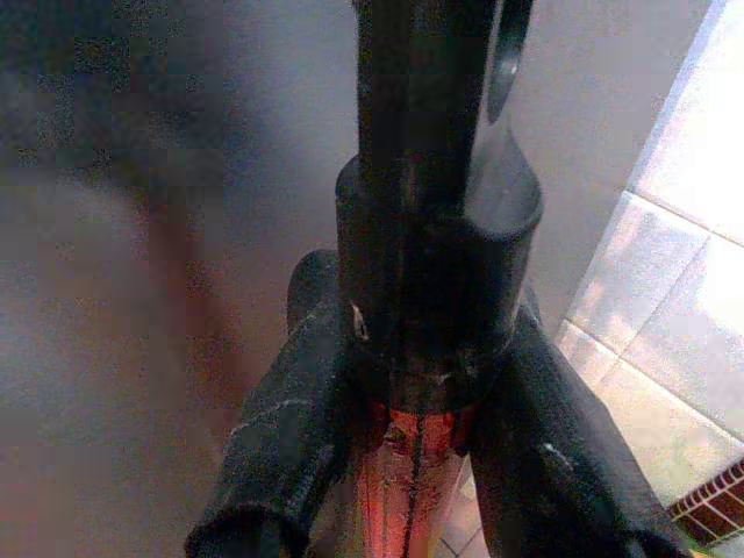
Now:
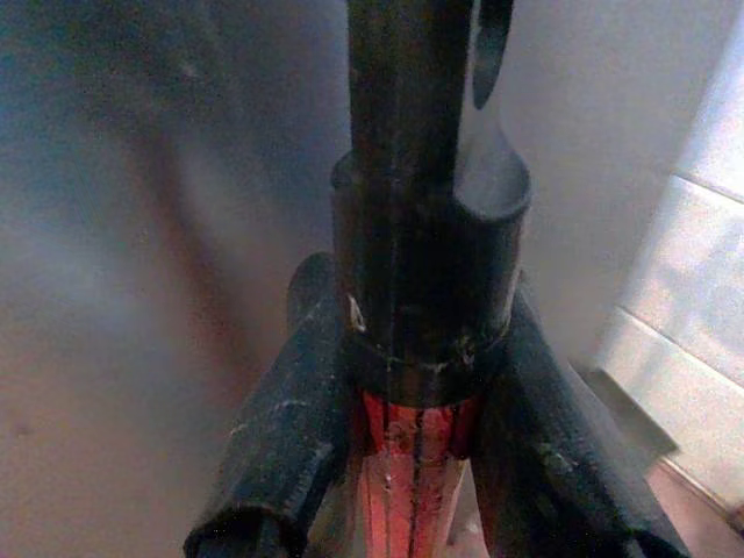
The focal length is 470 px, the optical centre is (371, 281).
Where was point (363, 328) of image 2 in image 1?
on the gripper
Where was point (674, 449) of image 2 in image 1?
hidden
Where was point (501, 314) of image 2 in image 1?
on the gripper
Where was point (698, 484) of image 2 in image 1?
hidden
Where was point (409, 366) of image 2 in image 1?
on the gripper
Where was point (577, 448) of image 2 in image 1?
on the gripper
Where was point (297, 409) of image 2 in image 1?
on the gripper
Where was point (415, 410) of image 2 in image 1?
on the gripper
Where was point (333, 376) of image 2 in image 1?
on the gripper
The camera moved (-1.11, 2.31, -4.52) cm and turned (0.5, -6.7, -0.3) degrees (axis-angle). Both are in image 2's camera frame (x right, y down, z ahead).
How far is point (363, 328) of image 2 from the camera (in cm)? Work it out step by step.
In image 1: it moves with the camera, so can't triangulate
Depth by eye ≈ 6.2 cm
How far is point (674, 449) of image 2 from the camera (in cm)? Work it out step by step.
In image 1: hidden, so can't triangulate
Depth by eye ≈ 74.4 cm
